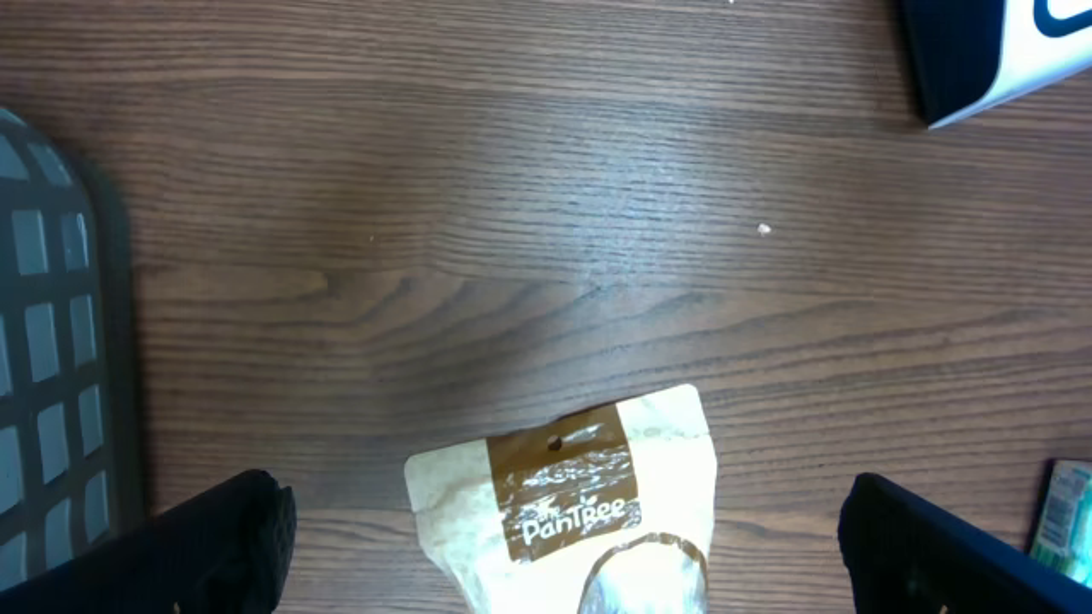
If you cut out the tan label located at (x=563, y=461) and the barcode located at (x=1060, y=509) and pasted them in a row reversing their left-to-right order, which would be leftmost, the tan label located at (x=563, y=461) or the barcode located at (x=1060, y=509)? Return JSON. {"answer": "the barcode"}
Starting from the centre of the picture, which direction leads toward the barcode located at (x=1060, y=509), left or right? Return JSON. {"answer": "right"}
